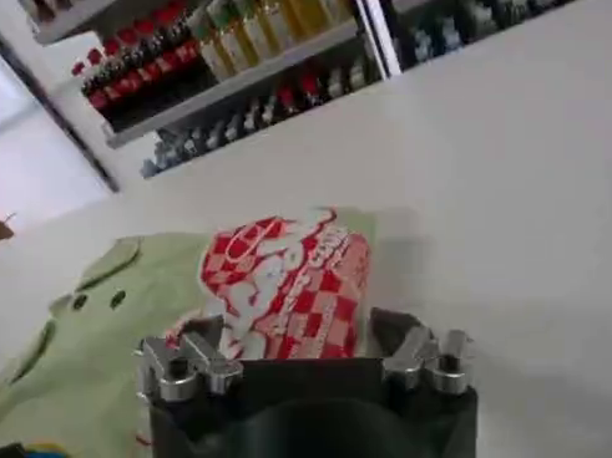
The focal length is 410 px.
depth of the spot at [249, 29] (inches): 44.8
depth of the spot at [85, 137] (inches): 82.0
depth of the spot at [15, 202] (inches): 92.4
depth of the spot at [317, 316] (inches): 8.4
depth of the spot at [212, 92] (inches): 47.9
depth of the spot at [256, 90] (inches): 57.2
